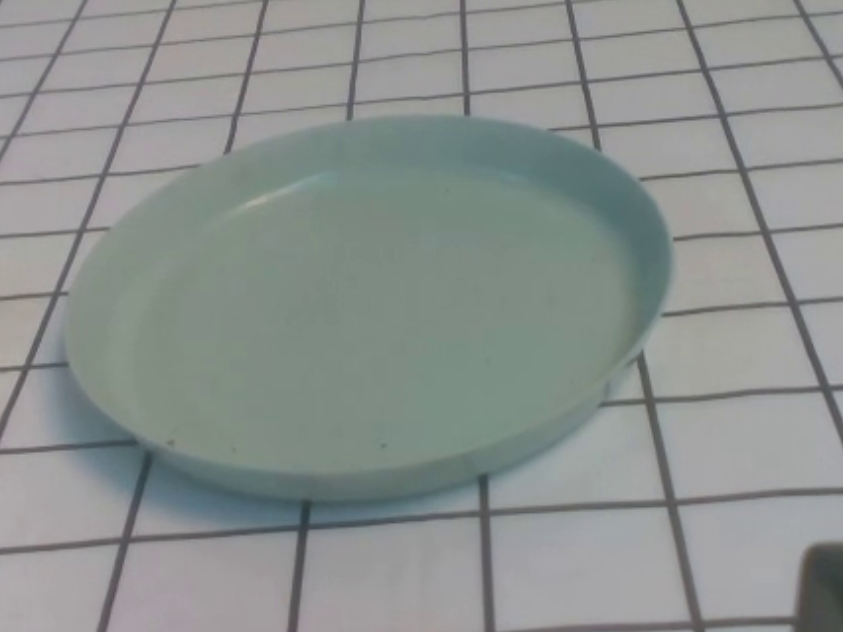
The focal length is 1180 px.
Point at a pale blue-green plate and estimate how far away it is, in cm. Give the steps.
Position in the image: (372, 309)
Edges: (68, 347), (670, 271)
Apparent size = sqrt((670 - 68)**2 + (347 - 271)**2) = 607 px
Real size ~ 18.1 cm
Depth = focal length * real size / apparent size = 1180 * 18.1 / 607 = 35.2 cm
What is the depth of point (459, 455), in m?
0.303
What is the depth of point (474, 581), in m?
0.295
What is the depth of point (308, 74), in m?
0.528
